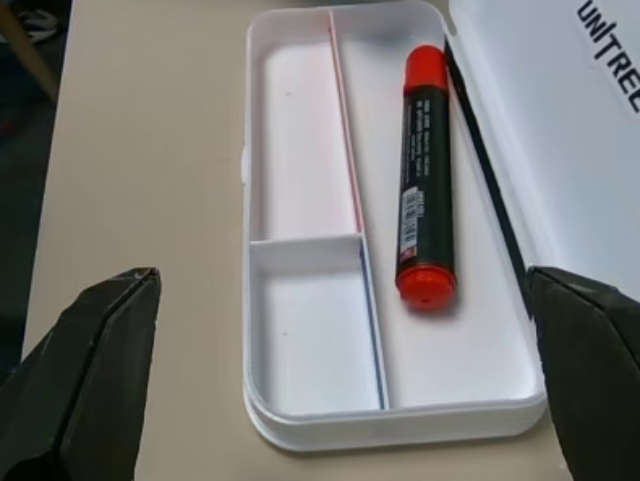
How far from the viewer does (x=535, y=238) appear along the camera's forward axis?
0.202 meters

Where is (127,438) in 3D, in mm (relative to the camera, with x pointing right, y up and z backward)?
(-31, -32, -101)

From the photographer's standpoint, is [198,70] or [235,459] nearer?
[235,459]

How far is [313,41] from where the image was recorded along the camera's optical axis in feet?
0.973

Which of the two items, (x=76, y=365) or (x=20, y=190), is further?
(x=20, y=190)

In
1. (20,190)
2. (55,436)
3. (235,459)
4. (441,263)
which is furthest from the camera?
(20,190)

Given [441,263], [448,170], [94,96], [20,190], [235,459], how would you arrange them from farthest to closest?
[20,190] → [94,96] → [448,170] → [441,263] → [235,459]

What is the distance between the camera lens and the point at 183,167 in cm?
24.7

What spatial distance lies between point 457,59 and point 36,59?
4.730 feet

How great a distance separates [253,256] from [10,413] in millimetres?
131

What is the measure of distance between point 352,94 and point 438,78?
3.7 centimetres

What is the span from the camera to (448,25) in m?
0.303

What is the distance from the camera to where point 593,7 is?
0.684 feet

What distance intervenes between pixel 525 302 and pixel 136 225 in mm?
135

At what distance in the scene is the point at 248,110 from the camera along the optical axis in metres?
0.251

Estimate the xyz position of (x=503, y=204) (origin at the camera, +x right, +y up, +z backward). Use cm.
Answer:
(6.3, 1.2, -22.3)

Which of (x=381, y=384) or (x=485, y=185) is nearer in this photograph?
(x=381, y=384)

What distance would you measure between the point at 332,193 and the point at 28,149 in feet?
4.413

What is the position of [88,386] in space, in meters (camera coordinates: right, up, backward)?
(-0.032, -0.020, -0.086)

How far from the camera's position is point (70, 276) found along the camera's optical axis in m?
0.215

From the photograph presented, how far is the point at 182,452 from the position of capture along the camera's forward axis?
0.173 m

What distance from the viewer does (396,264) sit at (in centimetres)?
20.9

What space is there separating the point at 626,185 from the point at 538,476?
8.2 centimetres
